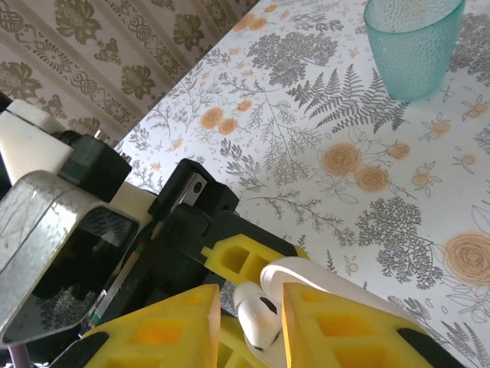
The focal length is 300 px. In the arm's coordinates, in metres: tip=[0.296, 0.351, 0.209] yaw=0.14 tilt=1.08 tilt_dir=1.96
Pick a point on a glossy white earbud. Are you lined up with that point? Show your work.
Glossy white earbud: pixel (259, 316)
Going straight down, the gripper lands at: (279, 311)
Offset right in the image ≈ -0.007 m
Offset up in the image ≈ -0.001 m
Image right, in the arm's axes = (cos(yaw), sin(yaw)) = (cos(0.14), sin(0.14)) = (0.990, 0.140)
Image up, in the arm's axes = (-sin(yaw), cos(yaw)) = (-0.140, 0.990)
Move = offset right × image right + offset up × image up = -0.007 × (0.990, 0.140) + (-0.001) × (-0.140, 0.990) = (-0.007, -0.002) m
Goal = tip + move = (0.296, 0.351) + (-0.007, -0.002) = (0.289, 0.349) m
Distance to move = √((-0.007)² + (-0.002)²) = 0.007 m
Lined up (within 0.02 m)? 0.007 < 0.02, so yes
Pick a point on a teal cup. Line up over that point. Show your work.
Teal cup: pixel (413, 42)
Going straight down, the gripper lands at: (279, 311)
Offset right in the image ≈ 0.108 m
Offset up in the image ≈ 0.207 m
Image right, in the arm's axes = (cos(yaw), sin(yaw)) = (cos(0.14), sin(0.14)) = (0.990, 0.140)
Image up, in the arm's axes = (-sin(yaw), cos(yaw)) = (-0.140, 0.990)
Move = offset right × image right + offset up × image up = 0.108 × (0.990, 0.140) + 0.207 × (-0.140, 0.990) = (0.078, 0.220) m
Goal = tip + move = (0.296, 0.351) + (0.078, 0.220) = (0.374, 0.571) m
Distance to move = √(0.078² + 0.220²) = 0.233 m
Lined up before moving (within 0.02 m)? 0.233 ≥ 0.02, so no
